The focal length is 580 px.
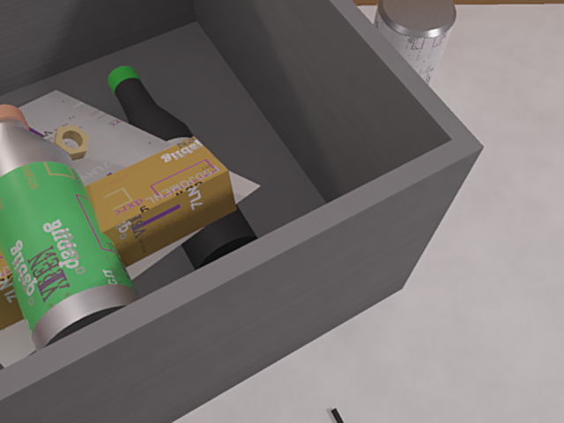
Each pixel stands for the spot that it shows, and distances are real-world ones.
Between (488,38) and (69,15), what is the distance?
1.523 ft

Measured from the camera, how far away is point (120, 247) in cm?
37.0

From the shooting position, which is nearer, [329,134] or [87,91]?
[329,134]

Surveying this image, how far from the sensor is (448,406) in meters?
0.473

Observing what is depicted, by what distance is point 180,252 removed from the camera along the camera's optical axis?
20.84 inches

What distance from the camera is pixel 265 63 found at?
21.18 inches

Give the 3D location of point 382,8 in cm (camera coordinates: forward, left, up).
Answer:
(54.0, -9.3, 18.9)

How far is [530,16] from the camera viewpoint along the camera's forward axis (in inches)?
27.44

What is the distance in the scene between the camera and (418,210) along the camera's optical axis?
0.358 m

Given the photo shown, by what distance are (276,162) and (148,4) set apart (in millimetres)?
223

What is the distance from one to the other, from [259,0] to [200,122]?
0.518 ft

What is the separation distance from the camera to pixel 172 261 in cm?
52.5

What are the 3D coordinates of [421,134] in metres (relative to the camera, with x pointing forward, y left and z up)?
(0.357, -0.086, 0.048)

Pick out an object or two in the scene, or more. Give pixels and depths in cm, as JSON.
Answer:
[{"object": "nut", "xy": [77, 138], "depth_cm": 49.5}, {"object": "bottle", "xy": [54, 238], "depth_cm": 33.3}]

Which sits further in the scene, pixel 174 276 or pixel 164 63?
pixel 164 63

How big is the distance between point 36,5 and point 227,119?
8.26 inches

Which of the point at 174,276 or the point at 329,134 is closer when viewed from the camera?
the point at 329,134

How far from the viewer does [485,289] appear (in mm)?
524
